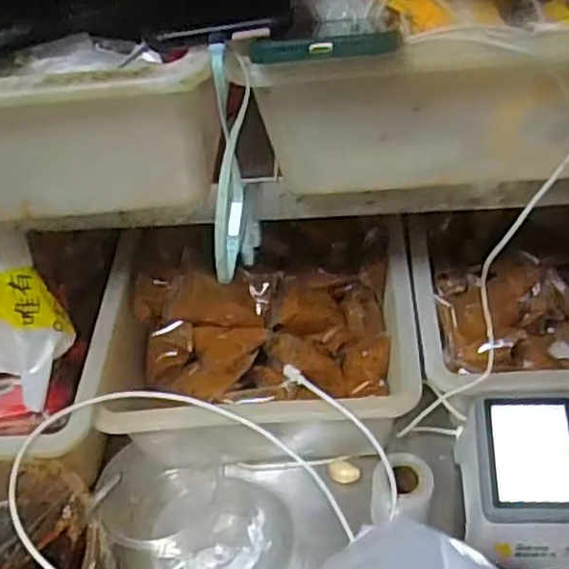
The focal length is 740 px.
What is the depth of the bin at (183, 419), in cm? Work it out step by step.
Edges: (100, 378), (422, 378)
Physical size ~ 30.5 cm
Size in the image = 422 - 100 = 322 px
Depth = focal length * physical size / size in the image = 740 * 30.5 / 322 = 70.1 cm
